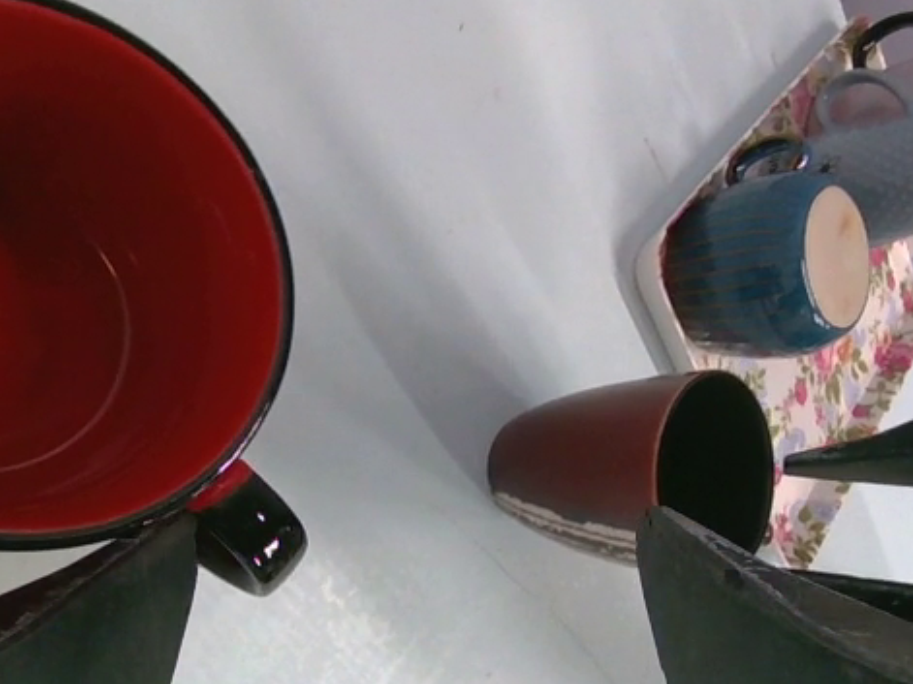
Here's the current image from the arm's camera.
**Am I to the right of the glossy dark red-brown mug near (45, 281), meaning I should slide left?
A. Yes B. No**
A.

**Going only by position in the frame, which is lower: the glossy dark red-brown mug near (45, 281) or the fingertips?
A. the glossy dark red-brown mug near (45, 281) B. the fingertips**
B.

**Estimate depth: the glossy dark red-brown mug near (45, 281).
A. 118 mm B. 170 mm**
B.

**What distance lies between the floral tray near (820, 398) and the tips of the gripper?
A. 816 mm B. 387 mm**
B.

